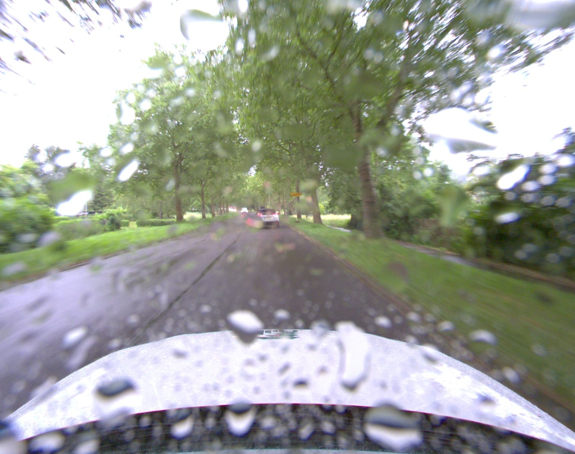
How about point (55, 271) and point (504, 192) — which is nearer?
point (55, 271)

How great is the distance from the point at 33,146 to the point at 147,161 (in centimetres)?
5798

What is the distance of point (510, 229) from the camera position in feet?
48.5

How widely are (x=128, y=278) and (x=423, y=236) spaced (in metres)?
20.1

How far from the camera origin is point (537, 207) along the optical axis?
1283 centimetres

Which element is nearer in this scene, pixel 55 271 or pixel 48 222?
pixel 55 271

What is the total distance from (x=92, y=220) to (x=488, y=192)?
124ft

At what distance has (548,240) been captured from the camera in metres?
12.9

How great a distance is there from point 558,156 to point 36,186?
33.3 metres

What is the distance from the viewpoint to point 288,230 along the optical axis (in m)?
22.3

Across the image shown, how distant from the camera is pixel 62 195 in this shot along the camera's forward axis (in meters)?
71.7

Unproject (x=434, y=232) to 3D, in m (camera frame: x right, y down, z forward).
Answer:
(9.41, 0.32, 21.73)

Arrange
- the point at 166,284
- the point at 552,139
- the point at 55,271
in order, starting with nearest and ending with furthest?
the point at 166,284 → the point at 55,271 → the point at 552,139

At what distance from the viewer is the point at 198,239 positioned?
666 inches

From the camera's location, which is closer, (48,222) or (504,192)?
(504,192)

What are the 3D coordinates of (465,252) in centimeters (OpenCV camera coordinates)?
(929, 129, 1785)

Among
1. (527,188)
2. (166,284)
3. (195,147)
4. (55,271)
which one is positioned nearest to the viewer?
(166,284)

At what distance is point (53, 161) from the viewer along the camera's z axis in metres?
69.5

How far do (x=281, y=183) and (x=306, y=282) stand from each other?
2036 inches

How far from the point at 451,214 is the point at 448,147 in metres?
13.2

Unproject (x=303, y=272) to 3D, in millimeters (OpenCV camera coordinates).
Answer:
(338, 1053, 7799)

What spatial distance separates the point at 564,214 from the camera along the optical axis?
482 inches

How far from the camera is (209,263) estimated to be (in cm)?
914
